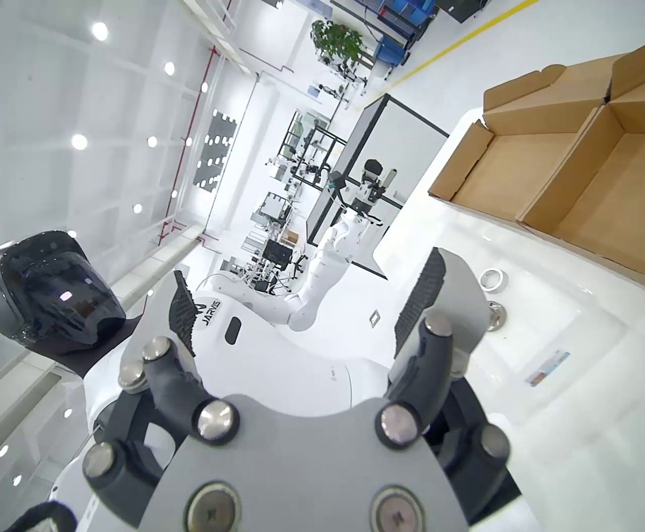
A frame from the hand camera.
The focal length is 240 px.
[request] Depth of the spot at pixel 61,101 from the viewer? Round it.
[reply] It's about 2.6 m away.
[request] Which of the spot at pixel 211,446 and the spot at pixel 136,227 is at the front, depth-wise?
[reply] the spot at pixel 211,446
[request] Is the spot at pixel 438,134 nearer to the camera than the spot at pixel 172,171, or the other way round?
[reply] The spot at pixel 438,134 is closer to the camera.
[request] Camera distance of the spot at pixel 442,110? Round it.
[reply] It's 2.3 m away.
[request] what is distance of the spot at pixel 205,92 to the camera
Round it.
[reply] 5.1 m from the camera.
[request] How far is the spot at pixel 438,134 to the spot at pixel 61,101? Round it.
[reply] Somewhere around 4.1 m.
[request] distance the spot at pixel 211,446 and the spot at pixel 205,92
Round it.
[reply] About 6.5 m apart.
